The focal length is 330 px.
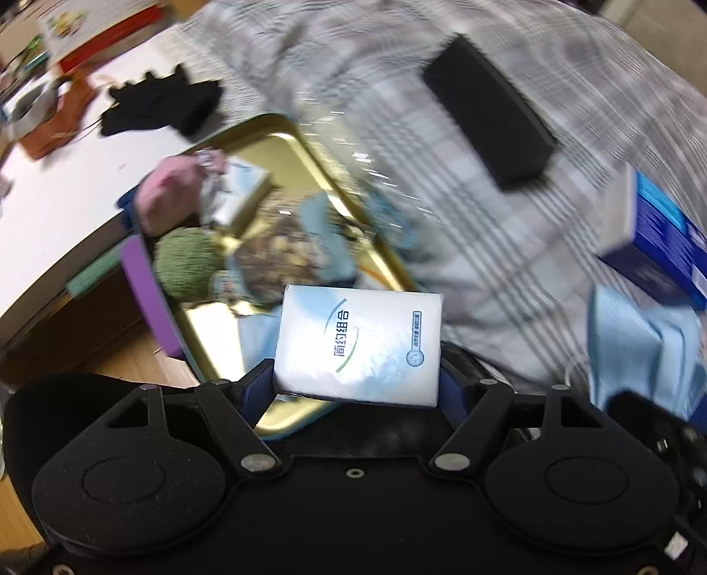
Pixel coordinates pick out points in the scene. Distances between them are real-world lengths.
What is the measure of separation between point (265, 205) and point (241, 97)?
0.195m

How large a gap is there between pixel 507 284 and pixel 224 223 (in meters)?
0.258

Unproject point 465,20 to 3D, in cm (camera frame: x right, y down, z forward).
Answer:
(15.6, -38.4, 33.5)

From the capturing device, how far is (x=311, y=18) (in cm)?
32.2

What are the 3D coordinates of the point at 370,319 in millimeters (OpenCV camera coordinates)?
(5, 12, 134)

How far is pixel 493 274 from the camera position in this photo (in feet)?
0.854

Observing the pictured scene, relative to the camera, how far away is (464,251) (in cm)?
26.8

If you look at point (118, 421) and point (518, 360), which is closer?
point (118, 421)

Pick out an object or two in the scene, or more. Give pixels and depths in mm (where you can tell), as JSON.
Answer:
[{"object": "green knitted ball", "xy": [187, 266], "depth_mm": 252}, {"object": "gold tray", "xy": [309, 155]}, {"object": "white table", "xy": [57, 190]}, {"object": "white tissue pack", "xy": [360, 350], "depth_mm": 130}]

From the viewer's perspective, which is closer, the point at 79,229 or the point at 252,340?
the point at 252,340

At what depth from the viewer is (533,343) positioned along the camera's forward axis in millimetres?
256

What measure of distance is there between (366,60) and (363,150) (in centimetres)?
15.5

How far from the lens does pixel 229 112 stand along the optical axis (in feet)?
1.200

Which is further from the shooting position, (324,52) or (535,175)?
(324,52)

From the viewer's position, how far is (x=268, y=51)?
321mm

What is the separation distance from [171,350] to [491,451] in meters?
0.291

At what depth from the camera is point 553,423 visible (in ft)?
0.224

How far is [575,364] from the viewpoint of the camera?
24.2cm
